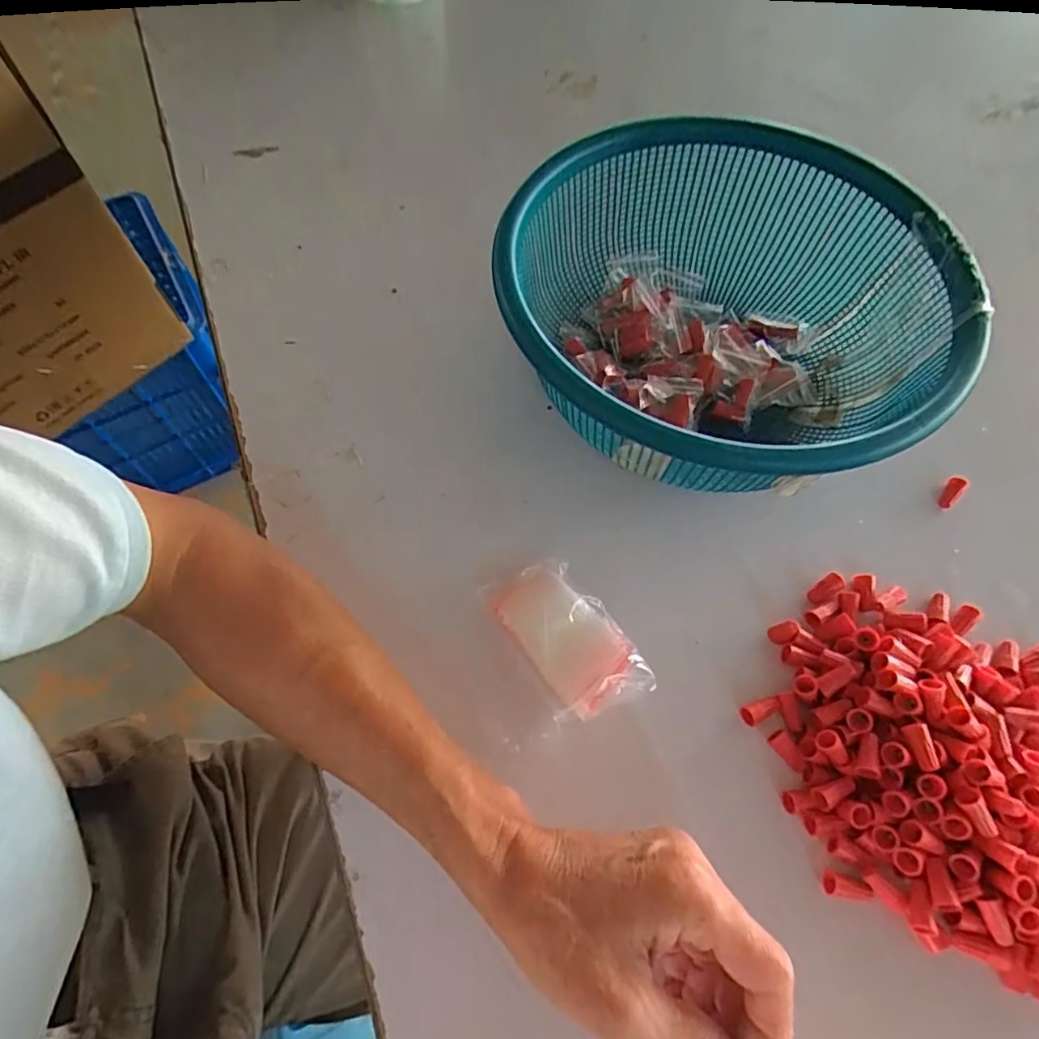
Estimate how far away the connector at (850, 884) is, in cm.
30.5
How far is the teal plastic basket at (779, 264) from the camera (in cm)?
40.6
